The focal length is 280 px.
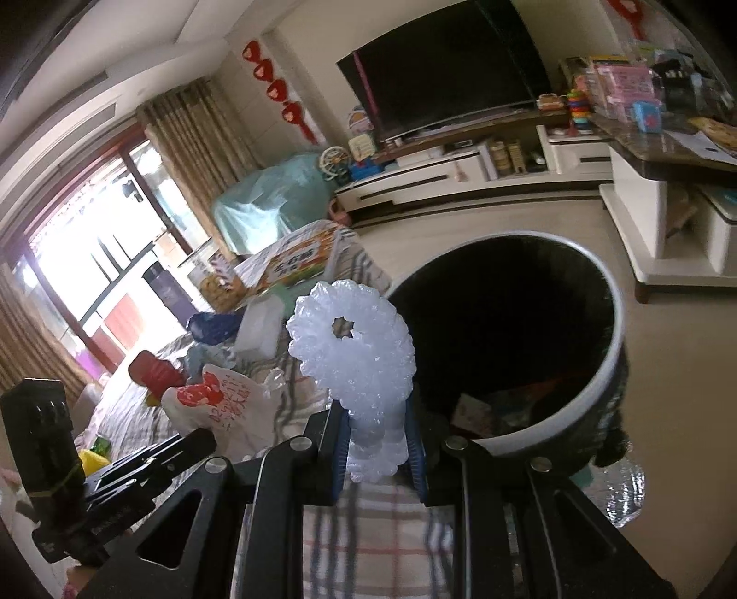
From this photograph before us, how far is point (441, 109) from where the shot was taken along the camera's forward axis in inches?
52.24

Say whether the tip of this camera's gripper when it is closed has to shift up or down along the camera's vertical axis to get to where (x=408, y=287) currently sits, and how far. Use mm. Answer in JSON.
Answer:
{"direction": "up", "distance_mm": 64}

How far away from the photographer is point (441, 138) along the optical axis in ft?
4.468

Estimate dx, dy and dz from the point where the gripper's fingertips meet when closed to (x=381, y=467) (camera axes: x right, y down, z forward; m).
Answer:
(0.002, 0.024, -0.028)

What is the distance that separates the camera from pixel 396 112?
1.454 m

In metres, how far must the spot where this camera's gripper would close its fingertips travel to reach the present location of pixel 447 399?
0.193

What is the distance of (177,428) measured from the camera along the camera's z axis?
0.147 meters

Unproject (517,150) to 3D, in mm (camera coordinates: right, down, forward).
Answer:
(781, -908, 1220)

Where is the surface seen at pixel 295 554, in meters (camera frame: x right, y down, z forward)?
(-0.016, 0.048, 0.041)

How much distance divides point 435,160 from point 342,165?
2.575 ft

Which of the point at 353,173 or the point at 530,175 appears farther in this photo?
the point at 353,173

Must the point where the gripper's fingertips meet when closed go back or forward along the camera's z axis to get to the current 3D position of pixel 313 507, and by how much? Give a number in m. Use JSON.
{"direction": "forward", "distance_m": 0.024}

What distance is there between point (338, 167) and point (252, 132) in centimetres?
133.7

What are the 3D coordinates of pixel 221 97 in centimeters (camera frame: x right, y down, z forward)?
(-161.3, -230.7, 199.2)

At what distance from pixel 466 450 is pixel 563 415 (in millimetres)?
71

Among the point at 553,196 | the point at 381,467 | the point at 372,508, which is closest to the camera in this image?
the point at 381,467

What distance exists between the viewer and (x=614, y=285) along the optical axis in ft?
0.433

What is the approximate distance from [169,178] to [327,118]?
5.581 ft

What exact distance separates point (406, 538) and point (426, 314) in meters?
0.199

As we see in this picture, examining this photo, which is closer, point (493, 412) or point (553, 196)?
point (493, 412)

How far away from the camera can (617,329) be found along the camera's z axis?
115 mm

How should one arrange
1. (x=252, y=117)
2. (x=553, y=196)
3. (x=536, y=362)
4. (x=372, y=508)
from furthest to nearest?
1. (x=252, y=117)
2. (x=553, y=196)
3. (x=536, y=362)
4. (x=372, y=508)

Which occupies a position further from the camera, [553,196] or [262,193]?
[262,193]

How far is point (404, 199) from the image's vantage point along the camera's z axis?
177.1 cm

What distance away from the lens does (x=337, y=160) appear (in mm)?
1914

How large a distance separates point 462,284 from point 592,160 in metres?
1.398

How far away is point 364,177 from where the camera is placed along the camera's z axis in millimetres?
1874
